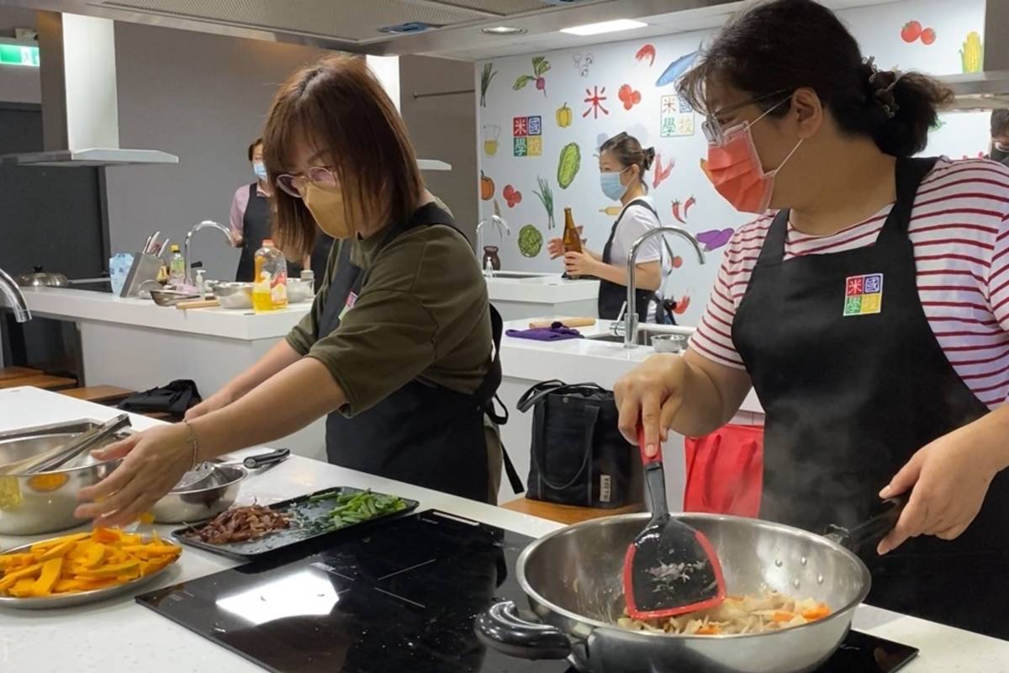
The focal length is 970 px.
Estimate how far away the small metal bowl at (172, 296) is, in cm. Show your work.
Edge pixels: (151, 297), (199, 297)
True span: about 21.6 cm
Apparent span = 199 - 151 = 48 px
Distance = focal length * true span / apparent span = 970 * 21.6 / 48 = 436.5 cm
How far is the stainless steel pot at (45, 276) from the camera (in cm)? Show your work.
Edge pixels: (16, 277), (68, 279)
True span: about 28.0 cm
Apparent span = sqrt((68 - 16)^2 + (279 - 277)^2) = 52 px
Distance = focal length * true span / apparent span = 970 * 28.0 / 52 = 522.3 cm
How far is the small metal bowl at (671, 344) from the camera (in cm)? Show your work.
Edge pixels: (651, 343), (687, 343)
True span: about 12.4 cm
Apparent span = 687 - 651 = 36 px
Distance = focal length * true span / apparent span = 970 * 12.4 / 36 = 334.1 cm
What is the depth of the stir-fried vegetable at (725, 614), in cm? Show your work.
Edge pixels: (628, 629), (823, 602)
True span: about 22.4 cm
Apparent span = sqrt((823 - 628)^2 + (629 - 602)^2) = 197 px
Distance = focal length * true span / apparent span = 970 * 22.4 / 197 = 110.3 cm
